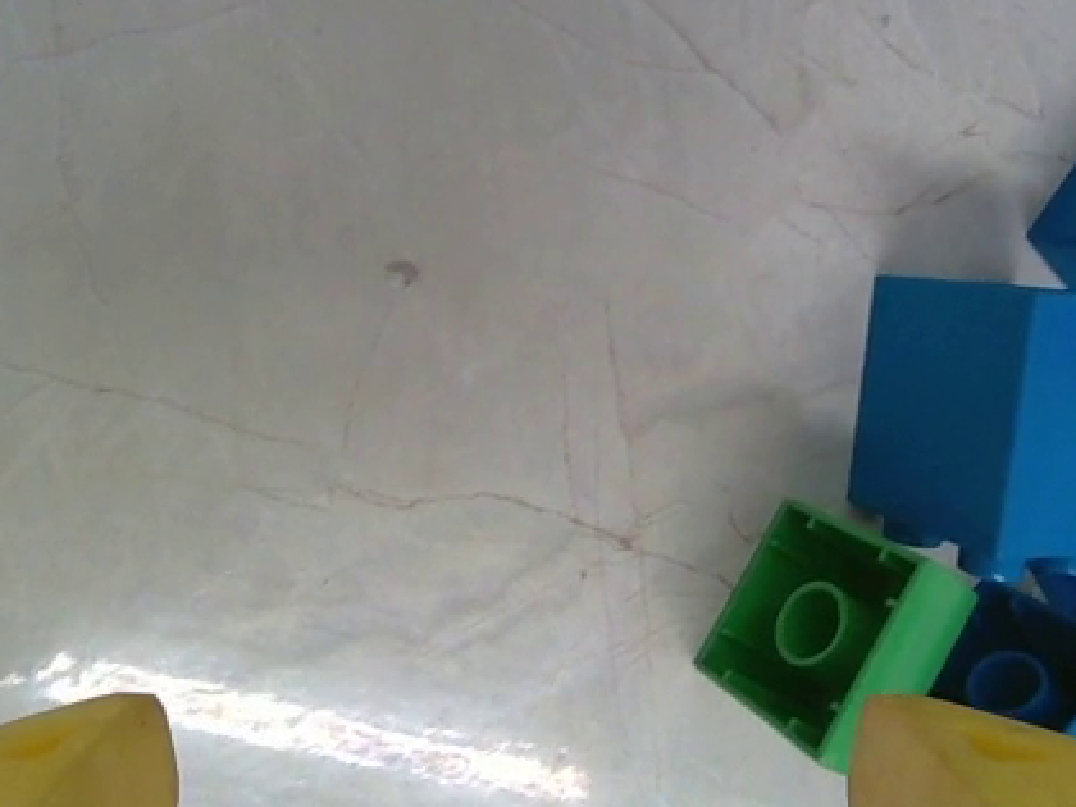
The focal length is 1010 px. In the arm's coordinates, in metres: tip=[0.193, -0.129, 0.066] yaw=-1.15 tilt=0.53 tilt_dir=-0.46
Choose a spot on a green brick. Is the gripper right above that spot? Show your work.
Green brick: pixel (836, 616)
Going straight down, the gripper lands at: (359, 581)
Offset right in the picture ≈ 0.067 m
Offset up in the picture ≈ -0.009 m
Picture right, in the arm's axes = (cos(yaw), sin(yaw)) = (cos(-1.15), sin(-1.15)) = (0.408, -0.913)
Picture up, in the arm's axes = (-sin(yaw), cos(yaw)) = (0.913, 0.408)
Move = offset right × picture right + offset up × picture up = 0.067 × (0.408, -0.913) + (-0.009) × (0.913, 0.408) = (0.019, -0.065) m
Goal = tip + move = (0.193, -0.129) + (0.019, -0.065) = (0.212, -0.194) m
Distance to move = √(0.019² + (-0.065)²) = 0.068 m
Lined up (within 0.02 m)? 0.068 ≥ 0.02, so no
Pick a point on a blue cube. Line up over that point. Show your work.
Blue cube: pixel (1013, 418)
Going straight down, the gripper lands at: (359, 581)
Offset right in the picture ≈ 0.084 m
Offset up in the picture ≈ 0.022 m
Picture right, in the arm's axes = (cos(yaw), sin(yaw)) = (cos(-1.15), sin(-1.15)) = (0.408, -0.913)
Picture up, in the arm's axes = (-sin(yaw), cos(yaw)) = (0.913, 0.408)
Move = offset right × picture right + offset up × picture up = 0.084 × (0.408, -0.913) + 0.022 × (0.913, 0.408) = (0.054, -0.068) m
Goal = tip + move = (0.193, -0.129) + (0.054, -0.068) = (0.247, -0.197) m
Distance to move = √(0.054² + (-0.068)²) = 0.087 m
Already lined up (within 0.02 m)? 0.087 ≥ 0.02, so no
